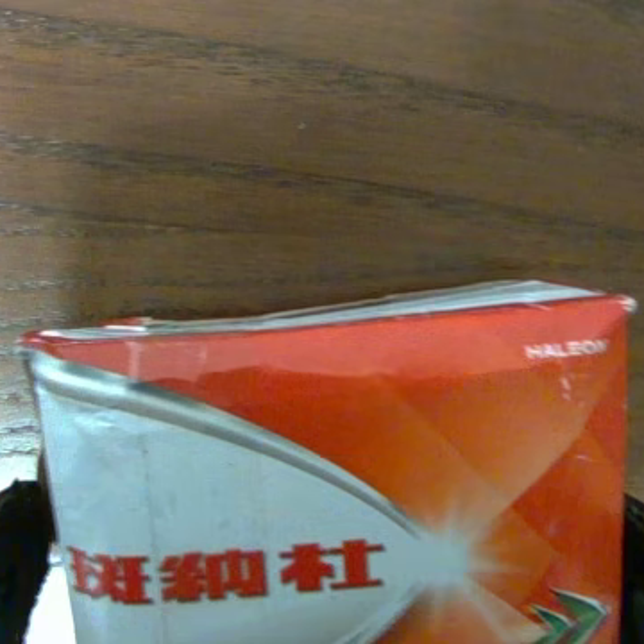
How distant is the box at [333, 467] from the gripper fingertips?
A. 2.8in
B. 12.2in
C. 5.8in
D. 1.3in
D
